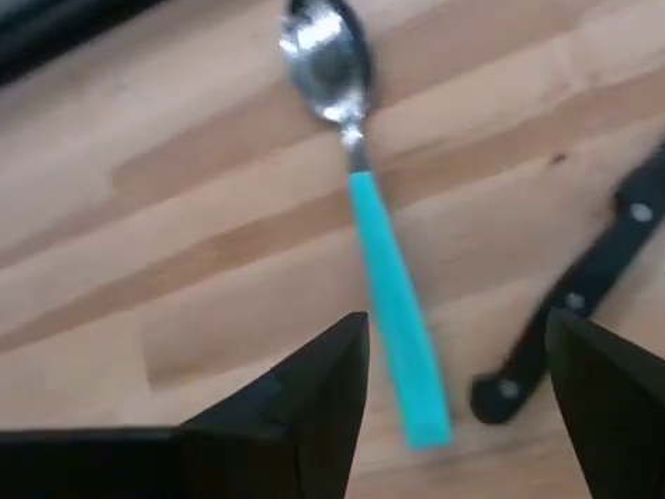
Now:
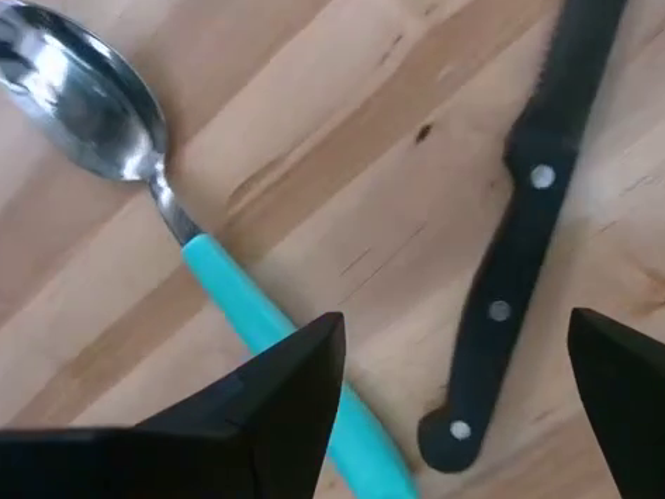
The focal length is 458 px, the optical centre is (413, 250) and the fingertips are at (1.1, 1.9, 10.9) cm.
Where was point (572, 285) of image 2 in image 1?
[634, 311]
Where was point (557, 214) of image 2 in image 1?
[636, 252]
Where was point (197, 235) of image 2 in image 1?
[364, 171]
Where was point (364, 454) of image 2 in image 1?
[422, 382]
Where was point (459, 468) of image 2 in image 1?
[495, 421]
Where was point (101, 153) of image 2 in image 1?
[328, 92]
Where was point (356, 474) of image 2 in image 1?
[410, 395]
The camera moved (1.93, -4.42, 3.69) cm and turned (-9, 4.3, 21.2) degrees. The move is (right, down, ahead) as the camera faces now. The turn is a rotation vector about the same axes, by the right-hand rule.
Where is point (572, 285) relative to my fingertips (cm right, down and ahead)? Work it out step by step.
In image 1: (634, 311)
Lens distortion: small
With the camera's turn undone = (634, 311) rotated by (9, -4.3, -21.2) degrees = (588, 164)
Disparity in y = 164 - 285 = -121 px
Pixels from centre = 164 - 250 = -86 px
Depth = (focal length * move down - pixels from centre * move ahead) / disparity = (458 * (-4.42) - (-86) * 3.69) / (-121) = (-2024.36 - (-317.34)) / (-121) = -1707.02 / (-121) = 14.1 cm
Right of the camera = (x - centre x) * depth / focal length = (572 - 413) * 14.1 / 458 = 4.9 cm
Down from the camera = (y - centre y) * depth / focal length = (285 - 250) * 14.1 / 458 = 1.1 cm
Offset = (right, down, depth) - fingertips = (4.9, 1.1, 14.1) - (1.1, 1.9, 10.9) = (3.8, -0.8, 3.2) cm
Would closing now pinch that exact spot? no
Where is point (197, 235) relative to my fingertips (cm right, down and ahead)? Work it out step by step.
In image 1: (364, 171)
Lens distortion: small
With the camera's turn undone = (364, 171) rotated by (9, -4.3, -21.2) degrees = (287, 126)
Disparity in y = 126 - 235 = -109 px
Pixels from centre = 126 - 250 = -124 px
Depth = (focal length * move down - pixels from centre * move ahead) / disparity = (458 * (-4.42) - (-124) * 3.69) / (-109) = (-2024.36 - (-457.56)) / (-109) = -1566.8 / (-109) = 14.4 cm
Right of the camera = (x - centre x) * depth / focal length = (197 - 413) * 14.4 / 458 = -6.8 cm
Down from the camera = (y - centre y) * depth / focal length = (235 - 250) * 14.4 / 458 = -0.5 cm
Offset = (right, down, depth) - fingertips = (-6.8, -0.5, 14.4) - (1.1, 1.9, 10.9) = (-7.9, -2.4, 3.5) cm
Would closing now pinch that exact spot? no
